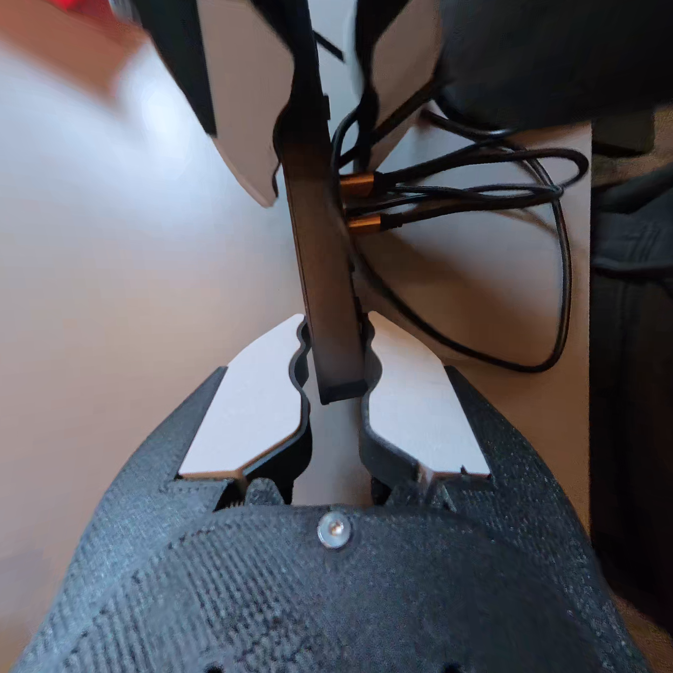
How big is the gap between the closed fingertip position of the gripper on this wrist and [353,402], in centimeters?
6.0

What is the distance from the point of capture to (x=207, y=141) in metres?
0.193

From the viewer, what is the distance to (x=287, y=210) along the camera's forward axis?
19.0 cm

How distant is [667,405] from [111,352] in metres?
0.316

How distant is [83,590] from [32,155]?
0.864ft

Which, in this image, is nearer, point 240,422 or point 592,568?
point 592,568

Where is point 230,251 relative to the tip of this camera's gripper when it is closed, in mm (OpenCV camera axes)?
(-69, -46, 40)

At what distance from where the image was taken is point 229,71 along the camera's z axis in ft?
0.281

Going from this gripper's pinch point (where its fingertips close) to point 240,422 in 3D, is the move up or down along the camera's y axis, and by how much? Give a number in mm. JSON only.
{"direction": "down", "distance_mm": 32}

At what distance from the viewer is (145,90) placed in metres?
0.195

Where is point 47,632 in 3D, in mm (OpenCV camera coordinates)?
(-43, 44, 42)

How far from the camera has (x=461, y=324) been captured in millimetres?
186

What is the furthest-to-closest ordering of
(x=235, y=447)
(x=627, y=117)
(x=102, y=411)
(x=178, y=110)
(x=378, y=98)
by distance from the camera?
(x=627, y=117)
(x=178, y=110)
(x=102, y=411)
(x=378, y=98)
(x=235, y=447)

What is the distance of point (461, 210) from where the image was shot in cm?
19.4

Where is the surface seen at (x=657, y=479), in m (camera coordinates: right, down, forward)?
(0.171, 0.076, 0.151)

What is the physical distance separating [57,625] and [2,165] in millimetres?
271

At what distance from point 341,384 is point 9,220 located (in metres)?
0.237

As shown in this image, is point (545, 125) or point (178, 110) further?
point (178, 110)

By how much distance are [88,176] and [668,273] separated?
36.4 cm

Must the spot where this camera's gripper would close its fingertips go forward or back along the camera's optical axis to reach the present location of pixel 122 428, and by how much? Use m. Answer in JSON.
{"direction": "forward", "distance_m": 0.022}

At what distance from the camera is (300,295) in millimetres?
183

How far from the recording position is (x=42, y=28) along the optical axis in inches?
7.74

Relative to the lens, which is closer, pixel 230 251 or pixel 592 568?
pixel 592 568

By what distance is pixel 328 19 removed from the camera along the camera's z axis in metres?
0.211

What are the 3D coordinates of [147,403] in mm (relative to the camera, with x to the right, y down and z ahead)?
(-113, 40, 169)

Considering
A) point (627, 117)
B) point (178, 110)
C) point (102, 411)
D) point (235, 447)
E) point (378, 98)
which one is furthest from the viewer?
point (627, 117)

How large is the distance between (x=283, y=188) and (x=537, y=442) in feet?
0.767
